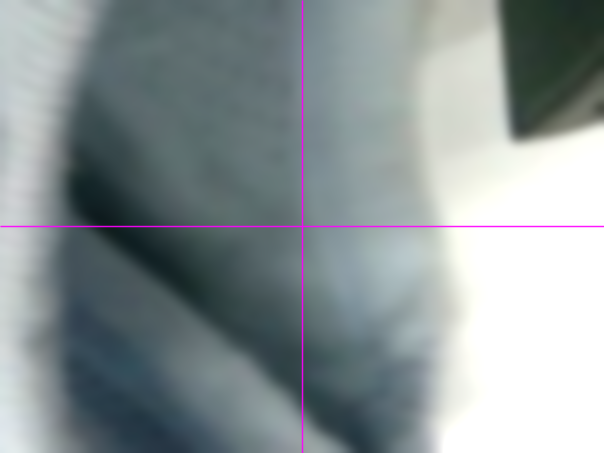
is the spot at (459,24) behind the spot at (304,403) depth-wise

nope

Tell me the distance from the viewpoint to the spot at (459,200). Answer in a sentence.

Looking through the camera, the spot at (459,200) is about 113 mm away.

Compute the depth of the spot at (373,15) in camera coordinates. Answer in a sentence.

In this image, the depth of the spot at (373,15) is roughly 90 mm.

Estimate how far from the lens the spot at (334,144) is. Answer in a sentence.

Along the camera's viewing axis, the spot at (334,144) is 99 mm out.

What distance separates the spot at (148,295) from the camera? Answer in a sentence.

The camera sees the spot at (148,295) at a depth of 102 mm.

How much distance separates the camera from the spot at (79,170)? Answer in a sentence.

The spot at (79,170) lies at roughly 102 mm from the camera.

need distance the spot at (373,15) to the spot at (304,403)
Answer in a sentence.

The vector from the spot at (373,15) to the spot at (304,403) has a length of 47 mm.

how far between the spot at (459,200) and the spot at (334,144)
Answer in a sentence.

The 3D distance between the spot at (459,200) and the spot at (334,144) comes to 22 mm.

